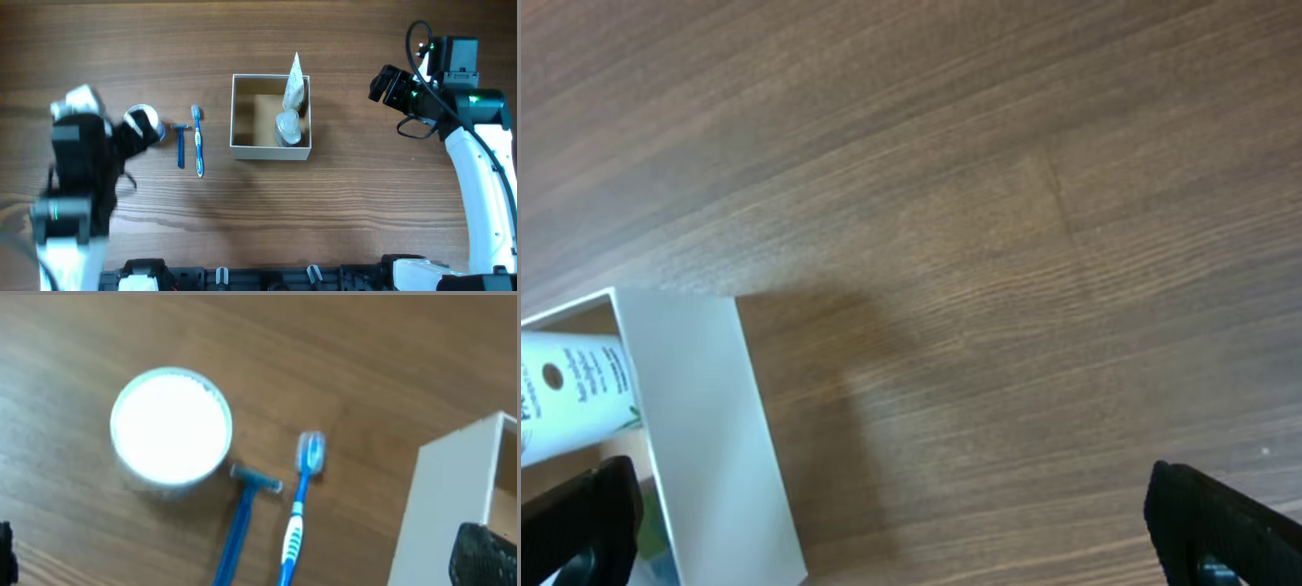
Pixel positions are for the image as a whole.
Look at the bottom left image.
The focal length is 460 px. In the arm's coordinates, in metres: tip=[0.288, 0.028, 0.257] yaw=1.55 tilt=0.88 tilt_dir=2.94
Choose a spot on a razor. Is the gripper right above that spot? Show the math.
Razor: pixel (238, 539)
Where the gripper would land: (155, 570)
Gap right in the image ~ 0.062 m
Gap up in the image ~ 0.023 m
Image right, in the arm's axes = (cos(yaw), sin(yaw)) = (cos(1.55), sin(1.55)) = (0.021, 1.000)
Image up, in the arm's axes = (-sin(yaw), cos(yaw)) = (-1.000, 0.021)
Move = gap right * image right + gap up * image up = 0.062 * (0.021, 1.000) + 0.023 * (-1.000, 0.021) = (-0.022, 0.062) m
New position = tip + move = (0.288, 0.028) + (-0.022, 0.062) = (0.266, 0.090) m
Distance to move = sqrt((-0.022)**2 + 0.062**2) = 0.066 m
Lined up (within 0.02 m)? 0.066 >= 0.02, so no
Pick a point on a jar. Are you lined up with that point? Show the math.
Jar: pixel (172, 423)
Where the gripper would land: (155, 570)
Gap right in the image ~ 0.000 m
Gap up in the image ~ 0.090 m
Image right, in the arm's axes = (cos(yaw), sin(yaw)) = (cos(1.55), sin(1.55)) = (0.021, 1.000)
Image up, in the arm's axes = (-sin(yaw), cos(yaw)) = (-1.000, 0.021)
Move = gap right * image right + gap up * image up = 0.000 * (0.021, 1.000) + 0.090 * (-1.000, 0.021) = (-0.090, 0.002) m
New position = tip + move = (0.288, 0.028) + (-0.090, 0.002) = (0.198, 0.030) m
Distance to move = sqrt((-0.090)**2 + 0.002**2) = 0.090 m
Lined up (within 0.02 m)? 0.090 >= 0.02, so no
